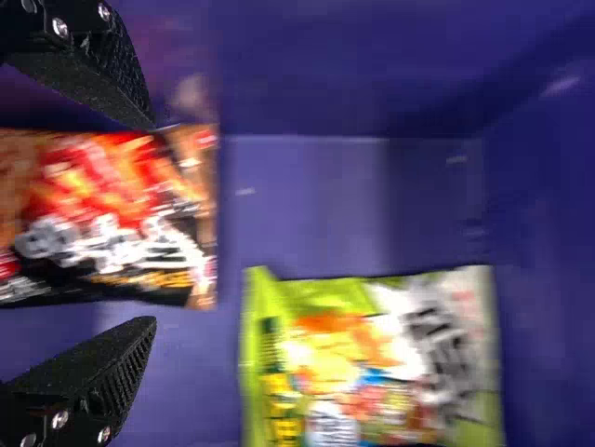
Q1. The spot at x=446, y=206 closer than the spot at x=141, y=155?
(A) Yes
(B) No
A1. B

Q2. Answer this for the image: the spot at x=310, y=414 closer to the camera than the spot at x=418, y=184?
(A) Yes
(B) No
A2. A

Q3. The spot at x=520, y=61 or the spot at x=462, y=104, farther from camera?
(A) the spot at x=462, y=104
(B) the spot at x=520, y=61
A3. A

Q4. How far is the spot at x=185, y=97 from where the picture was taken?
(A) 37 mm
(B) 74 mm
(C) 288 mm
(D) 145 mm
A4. C

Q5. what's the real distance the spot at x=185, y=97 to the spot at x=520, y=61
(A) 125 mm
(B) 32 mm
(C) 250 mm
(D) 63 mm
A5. C

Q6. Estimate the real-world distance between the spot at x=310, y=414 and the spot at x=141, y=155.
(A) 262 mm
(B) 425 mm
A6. A

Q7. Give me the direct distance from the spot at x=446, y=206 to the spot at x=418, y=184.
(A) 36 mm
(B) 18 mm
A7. A

